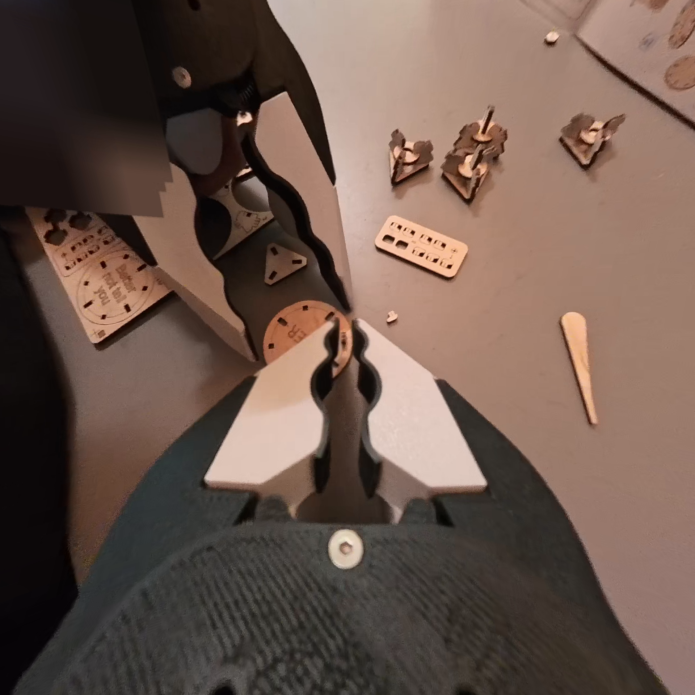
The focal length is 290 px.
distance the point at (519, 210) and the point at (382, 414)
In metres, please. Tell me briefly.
The real-world distance between the point at (519, 210) and the point at (382, 414) is approximately 0.178 metres.
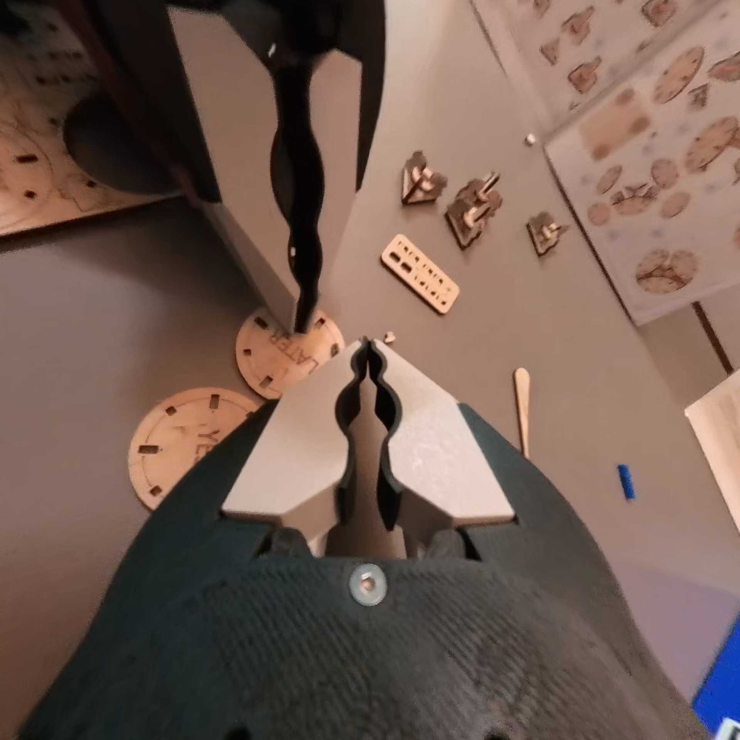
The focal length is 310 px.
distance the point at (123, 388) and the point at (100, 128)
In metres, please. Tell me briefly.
The real-world distance between the point at (123, 388) and the point at (100, 128) is approximately 0.118 metres.
